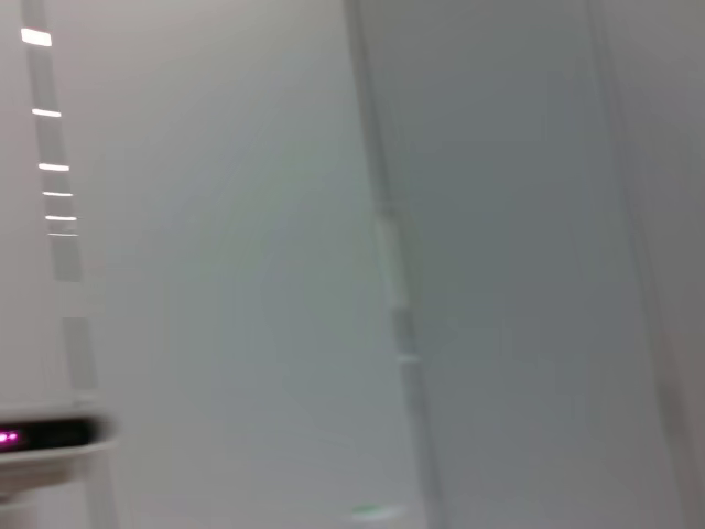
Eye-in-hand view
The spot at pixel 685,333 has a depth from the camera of 52.6 centimeters.
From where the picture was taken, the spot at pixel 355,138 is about 91.3 centimeters away.
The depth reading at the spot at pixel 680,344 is 53.3 centimeters.
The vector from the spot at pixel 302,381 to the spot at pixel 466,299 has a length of 23.8 centimeters.
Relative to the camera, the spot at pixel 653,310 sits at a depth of 55.0 centimeters.
